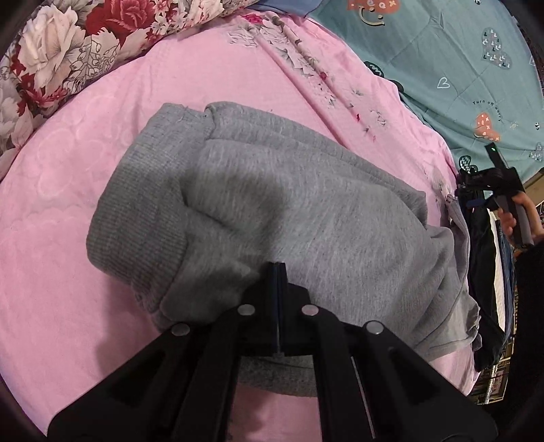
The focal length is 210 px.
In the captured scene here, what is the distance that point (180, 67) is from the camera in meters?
0.16

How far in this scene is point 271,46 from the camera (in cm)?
25.3

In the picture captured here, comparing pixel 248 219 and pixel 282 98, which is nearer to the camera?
pixel 248 219

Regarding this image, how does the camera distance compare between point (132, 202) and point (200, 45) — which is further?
point (200, 45)

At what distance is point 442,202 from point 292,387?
0.54 meters

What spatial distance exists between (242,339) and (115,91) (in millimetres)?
204

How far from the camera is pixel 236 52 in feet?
0.69

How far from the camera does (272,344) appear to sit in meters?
0.06

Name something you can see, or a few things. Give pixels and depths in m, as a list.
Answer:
- grey sweatpants [272, 210]: 0.110 m

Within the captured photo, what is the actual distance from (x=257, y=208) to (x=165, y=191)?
0.05 meters

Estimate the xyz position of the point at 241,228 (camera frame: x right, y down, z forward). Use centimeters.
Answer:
(-1.5, 0.6, 10.5)

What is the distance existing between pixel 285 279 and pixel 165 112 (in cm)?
11.5

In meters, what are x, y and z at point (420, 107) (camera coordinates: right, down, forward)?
(0.468, -0.345, 0.465)

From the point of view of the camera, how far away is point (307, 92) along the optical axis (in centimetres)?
24.4

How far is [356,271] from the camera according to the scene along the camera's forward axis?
0.13 meters

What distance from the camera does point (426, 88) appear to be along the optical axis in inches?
16.08

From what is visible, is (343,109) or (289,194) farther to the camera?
(343,109)

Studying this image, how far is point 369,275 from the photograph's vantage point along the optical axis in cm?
12.8
